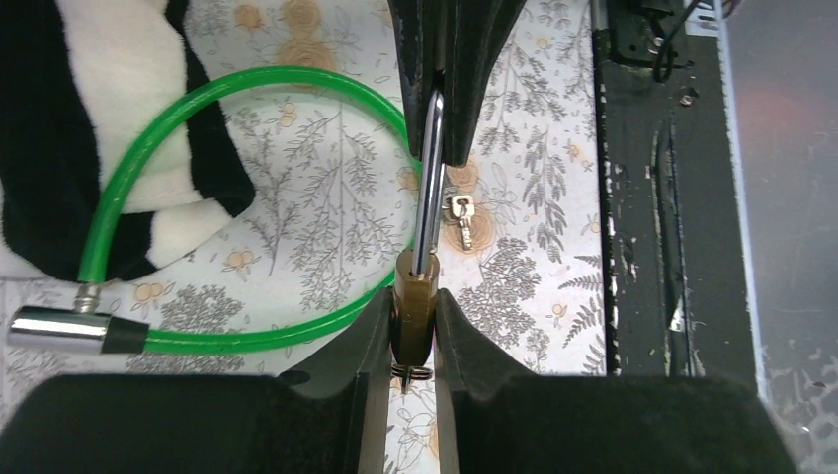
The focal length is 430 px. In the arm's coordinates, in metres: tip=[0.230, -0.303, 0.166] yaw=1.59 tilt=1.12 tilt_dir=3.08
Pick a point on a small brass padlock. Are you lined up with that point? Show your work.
Small brass padlock: pixel (416, 296)
Where the gripper would land if it went straight down: (414, 295)
Error right in the picture ~ -0.004 m
Error up in the picture ~ -0.005 m
Picture right, in the arm's axes = (cos(yaw), sin(yaw)) = (cos(1.59), sin(1.59)) = (-0.019, 1.000)
Picture up, in the arm's axes = (-sin(yaw), cos(yaw)) = (-1.000, -0.019)
Move = error right * picture right + error up * picture up = -0.004 * (-0.019, 1.000) + (-0.005) * (-1.000, -0.019) = (0.005, -0.004) m
New position = tip + move = (0.230, -0.303) + (0.005, -0.004) = (0.235, -0.307) m
Distance to move = sqrt(0.005**2 + (-0.004)**2) = 0.006 m
Lined up (within 0.02 m)? 0.006 < 0.02, so yes
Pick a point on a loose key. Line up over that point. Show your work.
Loose key: pixel (461, 219)
Where the gripper would land if it went straight down: (414, 295)
Error right in the picture ~ 0.055 m
Error up in the picture ~ 0.074 m
Picture right, in the arm's axes = (cos(yaw), sin(yaw)) = (cos(1.59), sin(1.59)) = (-0.019, 1.000)
Picture up, in the arm's axes = (-sin(yaw), cos(yaw)) = (-1.000, -0.019)
Move = error right * picture right + error up * picture up = 0.055 * (-0.019, 1.000) + 0.074 * (-1.000, -0.019) = (-0.075, 0.054) m
New position = tip + move = (0.230, -0.303) + (-0.075, 0.054) = (0.155, -0.249) m
Distance to move = sqrt((-0.075)**2 + 0.054**2) = 0.092 m
Lined up before the move (within 0.02 m)? 0.092 >= 0.02, so no
